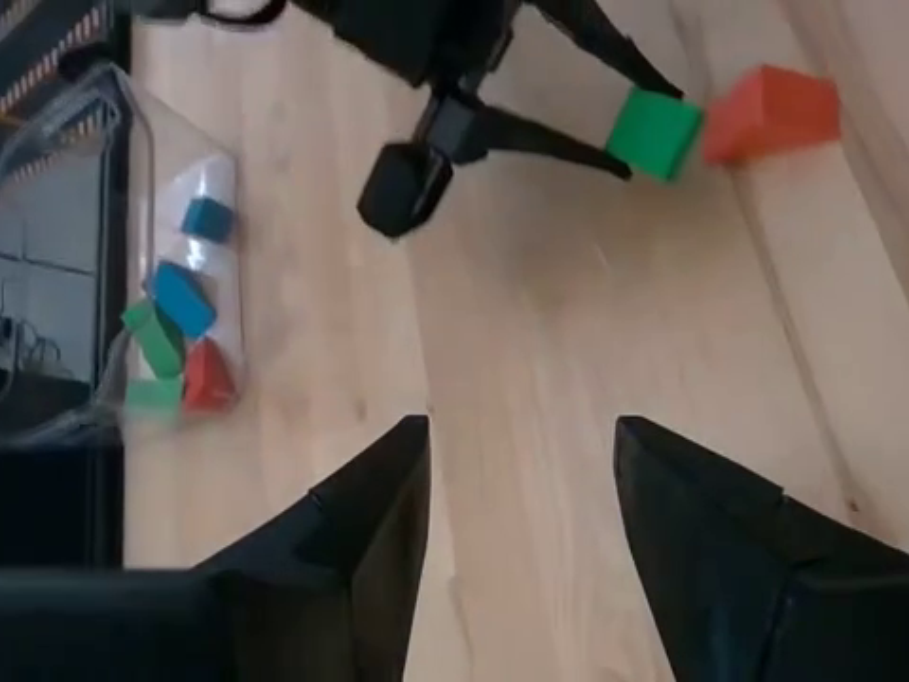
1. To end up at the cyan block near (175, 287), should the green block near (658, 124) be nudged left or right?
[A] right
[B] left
B
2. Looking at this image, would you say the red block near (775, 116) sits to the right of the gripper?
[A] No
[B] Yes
B
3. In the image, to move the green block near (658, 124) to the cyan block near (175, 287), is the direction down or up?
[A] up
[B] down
B
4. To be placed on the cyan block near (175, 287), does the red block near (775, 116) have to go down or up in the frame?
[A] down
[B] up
A
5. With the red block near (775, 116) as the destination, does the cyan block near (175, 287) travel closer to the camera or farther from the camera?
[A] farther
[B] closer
B
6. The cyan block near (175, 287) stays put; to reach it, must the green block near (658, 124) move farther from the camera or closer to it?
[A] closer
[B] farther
B
